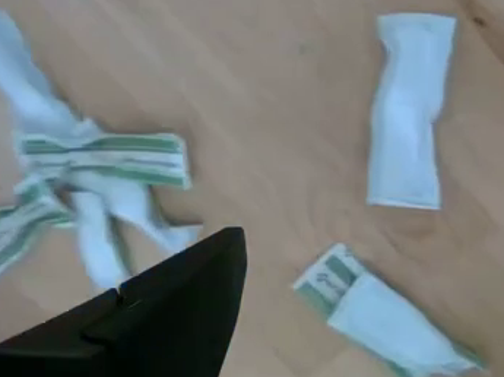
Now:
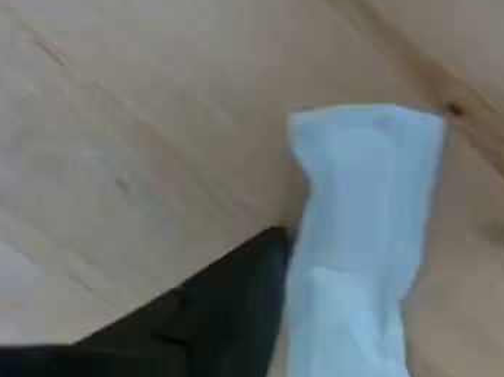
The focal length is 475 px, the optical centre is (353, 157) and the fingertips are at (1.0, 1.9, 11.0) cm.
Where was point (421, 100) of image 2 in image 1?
[464, 15]
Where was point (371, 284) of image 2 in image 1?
[416, 112]
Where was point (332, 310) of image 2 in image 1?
[395, 127]
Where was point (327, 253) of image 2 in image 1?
[394, 94]
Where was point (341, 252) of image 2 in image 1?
[401, 93]
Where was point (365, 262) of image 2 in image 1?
[414, 100]
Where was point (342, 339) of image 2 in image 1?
[399, 145]
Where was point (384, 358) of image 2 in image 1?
[422, 158]
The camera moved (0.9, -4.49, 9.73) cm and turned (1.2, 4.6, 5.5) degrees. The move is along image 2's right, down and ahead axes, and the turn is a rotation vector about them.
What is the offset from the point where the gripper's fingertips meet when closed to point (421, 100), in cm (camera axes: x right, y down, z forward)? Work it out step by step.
In image 1: (464, 15)
Lens distortion: small
Corrected for the turn = (464, 15) rotated by (-1.2, -4.6, -5.5) degrees = (411, 20)
Disparity in y = 20 - 100 = -80 px
Pixels from centre = 20 - 157 = -137 px
Depth = (focal length · move down - pixels from centre · move ahead) / disparity = (475 · (-4.49) - (-137) · 9.73) / (-80) = (-2132.75 - (-1333.01)) / (-80) = -799.74 / (-80) = 10.0 cm
Right of the camera = (x - centre x) · depth / focal length = (421 - 353) · 10.0 / 475 = 1.4 cm
Down from the camera = (y - centre y) · depth / focal length = (100 - 157) · 10.0 / 475 = -1.2 cm
Offset = (right, down, depth) - fingertips = (1.4, -1.2, 10.0) - (1.0, 1.9, 11.0) = (0.4, -3.1, -1.0) cm
Between the fingers? no
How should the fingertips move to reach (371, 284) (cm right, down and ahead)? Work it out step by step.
In image 1: (416, 112)
Lens distortion: small
Corrected for the turn = (416, 112) rotated by (-1.2, -4.6, -5.5) degrees = (373, 118)
Disparity in y = 118 - 284 = -166 px
Pixels from centre = 118 - 157 = -39 px
Depth = (focal length · move down - pixels from centre · move ahead) / disparity = (475 · (-4.49) - (-39) · 9.73) / (-166) = (-2132.75 - (-379.47)) / (-166) = -1753.28 / (-166) = 10.6 cm
Right of the camera = (x - centre x) · depth / focal length = (371 - 353) · 10.6 / 475 = 0.4 cm
Down from the camera = (y - centre y) · depth / focal length = (284 - 157) · 10.6 / 475 = 2.8 cm
Offset = (right, down, depth) - fingertips = (0.4, 2.8, 10.6) - (1.0, 1.9, 11.0) = (-0.6, 0.9, -0.4) cm
Between the fingers? yes
